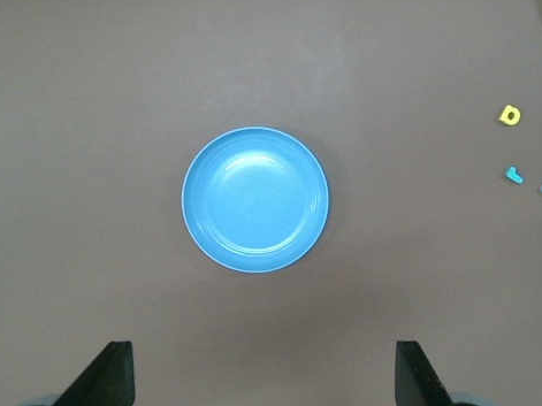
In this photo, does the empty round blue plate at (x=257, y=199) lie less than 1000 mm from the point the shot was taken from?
Yes

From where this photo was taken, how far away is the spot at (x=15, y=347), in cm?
Roughly 66 cm

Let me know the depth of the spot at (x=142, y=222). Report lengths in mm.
Roughly 635 mm

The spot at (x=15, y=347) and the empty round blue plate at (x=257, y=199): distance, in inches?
Roughly 16 in

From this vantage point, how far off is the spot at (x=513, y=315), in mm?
Roughly 639 mm

